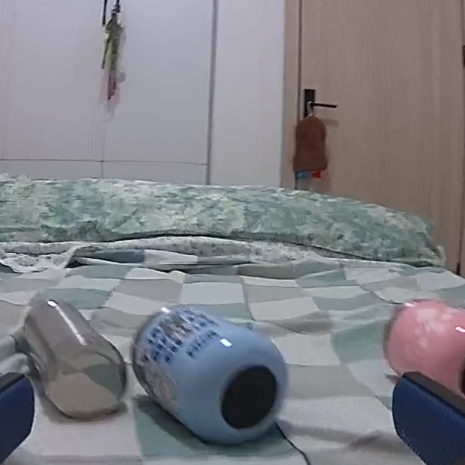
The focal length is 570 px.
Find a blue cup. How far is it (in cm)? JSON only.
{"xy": [210, 373], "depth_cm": 34.9}
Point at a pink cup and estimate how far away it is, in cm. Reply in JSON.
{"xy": [448, 350], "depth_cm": 40.3}
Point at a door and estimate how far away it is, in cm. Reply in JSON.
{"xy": [384, 67], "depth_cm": 229.6}
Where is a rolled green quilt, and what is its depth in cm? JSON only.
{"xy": [82, 210], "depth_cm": 112.7}
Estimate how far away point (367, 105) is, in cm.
230.5
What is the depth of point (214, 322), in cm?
39.2
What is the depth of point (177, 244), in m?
1.06
